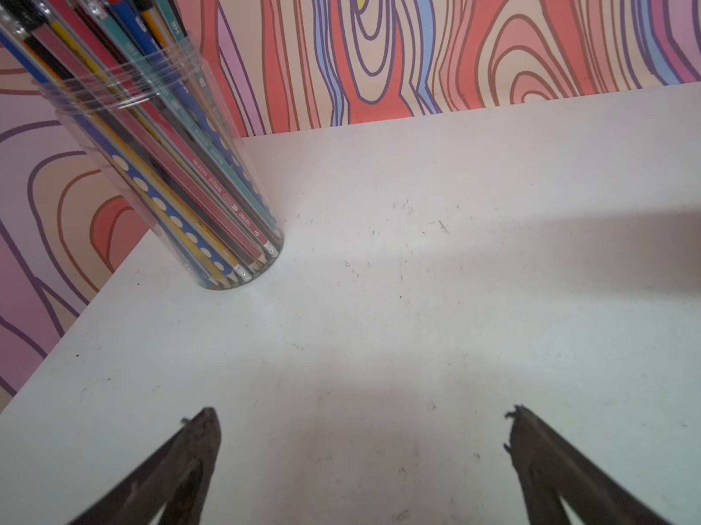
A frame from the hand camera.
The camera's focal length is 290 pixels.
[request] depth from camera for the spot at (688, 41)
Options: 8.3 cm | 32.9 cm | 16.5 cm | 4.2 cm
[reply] 32.9 cm
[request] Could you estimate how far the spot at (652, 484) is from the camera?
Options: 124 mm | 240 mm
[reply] 124 mm
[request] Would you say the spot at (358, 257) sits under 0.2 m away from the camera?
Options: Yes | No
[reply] No
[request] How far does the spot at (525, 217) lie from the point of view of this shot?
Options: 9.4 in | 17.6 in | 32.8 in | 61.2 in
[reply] 9.4 in
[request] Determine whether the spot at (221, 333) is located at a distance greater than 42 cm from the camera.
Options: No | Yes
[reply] No
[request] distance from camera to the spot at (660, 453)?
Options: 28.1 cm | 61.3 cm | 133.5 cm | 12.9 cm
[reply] 12.9 cm
